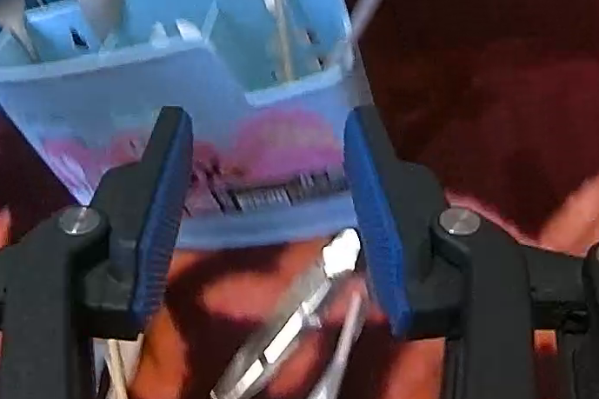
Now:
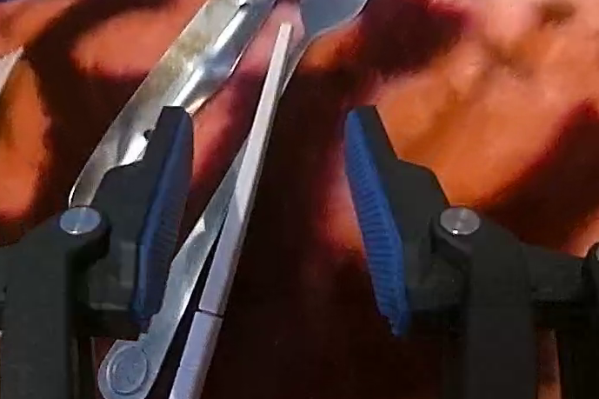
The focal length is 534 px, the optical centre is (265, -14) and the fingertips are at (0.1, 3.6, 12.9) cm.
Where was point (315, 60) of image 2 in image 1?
[377, 318]
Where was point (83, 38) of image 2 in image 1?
[206, 288]
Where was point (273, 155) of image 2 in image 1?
[348, 378]
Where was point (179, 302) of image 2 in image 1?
out of view
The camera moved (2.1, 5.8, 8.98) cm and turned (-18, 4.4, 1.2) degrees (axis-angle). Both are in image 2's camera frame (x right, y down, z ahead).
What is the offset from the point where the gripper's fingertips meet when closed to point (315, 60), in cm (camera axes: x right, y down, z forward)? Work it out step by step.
In image 1: (377, 318)
Lens distortion: too large to triangulate
Depth ≈ 16.2 cm
Right of the camera = (x - centre x) · depth / focal length = (315 - 265) · 16.2 / 534 = 1.5 cm
Down from the camera = (y - centre y) · depth / focal length = (60 - (-14)) · 16.2 / 534 = 2.2 cm
From the fingertips = (right, down, depth) - fingertips = (1.5, 2.2, 16.2) - (0.1, 3.6, 12.9) = (1.4, -1.4, 3.3) cm
Between the fingers? no
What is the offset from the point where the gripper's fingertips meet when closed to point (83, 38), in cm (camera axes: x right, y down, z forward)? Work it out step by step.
In image 1: (206, 288)
Lens distortion: noticeable, but triangulation still works here
With the camera's turn undone = (206, 288) rotated by (18, -4.4, -1.2) degrees = (177, 98)
Parallax in x = 177 - 83 = 94 px
Pixels from centre = 177 - 265 = -88 px
Depth = (focal length · move right - pixels from centre · move ahead) / parallax = (534 · 2.1 - (-88) · 8.98) / 94 = (1121.4 - (-790.24)) / 94 = 1911.64 / 94 = 20.3 cm
Right of the camera ≈ -7.3 cm
Down from the camera ≈ 2.1 cm
From the fingertips = (right, down, depth) - fingertips = (-7.3, 2.1, 20.3) - (0.1, 3.6, 12.9) = (-7.4, -1.5, 7.4) cm
Between the fingers? no
